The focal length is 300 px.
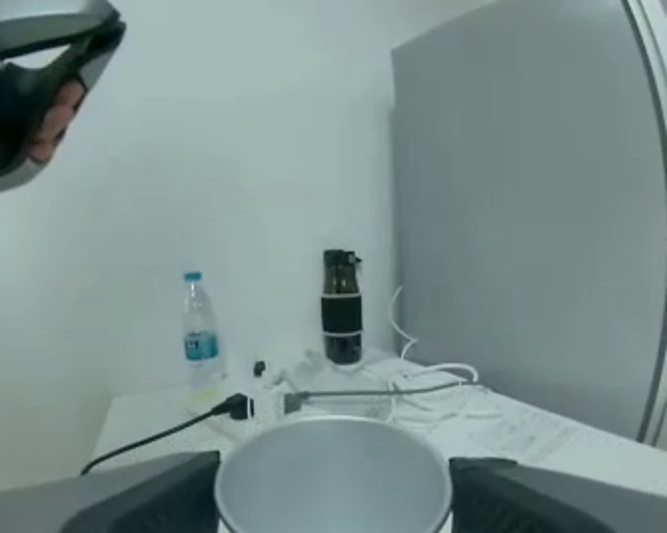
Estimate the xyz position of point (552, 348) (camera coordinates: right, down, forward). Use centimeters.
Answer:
(37.2, 12.8, 43.2)

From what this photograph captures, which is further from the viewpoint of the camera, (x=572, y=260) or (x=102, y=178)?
(x=102, y=178)

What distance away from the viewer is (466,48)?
1.711ft

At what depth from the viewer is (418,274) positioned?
2.145 feet

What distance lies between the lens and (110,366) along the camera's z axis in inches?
18.71

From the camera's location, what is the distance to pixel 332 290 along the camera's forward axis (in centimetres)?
64.8

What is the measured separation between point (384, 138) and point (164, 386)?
0.780 meters

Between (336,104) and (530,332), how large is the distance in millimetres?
657

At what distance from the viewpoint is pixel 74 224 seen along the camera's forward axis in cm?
45.9

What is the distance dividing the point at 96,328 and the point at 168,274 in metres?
0.172

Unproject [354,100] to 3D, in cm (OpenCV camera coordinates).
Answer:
(5.3, -42.5, 74.0)

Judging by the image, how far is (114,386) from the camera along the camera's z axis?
1.558 feet

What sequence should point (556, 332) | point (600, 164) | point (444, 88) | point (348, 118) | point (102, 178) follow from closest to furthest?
1. point (600, 164)
2. point (556, 332)
3. point (102, 178)
4. point (444, 88)
5. point (348, 118)

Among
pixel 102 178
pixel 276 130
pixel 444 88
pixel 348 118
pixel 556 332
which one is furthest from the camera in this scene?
pixel 348 118

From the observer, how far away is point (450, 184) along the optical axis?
582mm

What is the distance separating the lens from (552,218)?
434 millimetres

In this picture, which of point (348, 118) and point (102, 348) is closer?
point (102, 348)

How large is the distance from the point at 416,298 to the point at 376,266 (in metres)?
0.140

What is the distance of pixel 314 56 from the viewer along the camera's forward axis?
0.693m

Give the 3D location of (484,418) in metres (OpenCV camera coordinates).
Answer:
(0.222, 0.215, 0.376)

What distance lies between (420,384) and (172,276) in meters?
0.504

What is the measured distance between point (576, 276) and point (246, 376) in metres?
0.640

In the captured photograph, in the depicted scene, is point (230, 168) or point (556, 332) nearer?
point (556, 332)
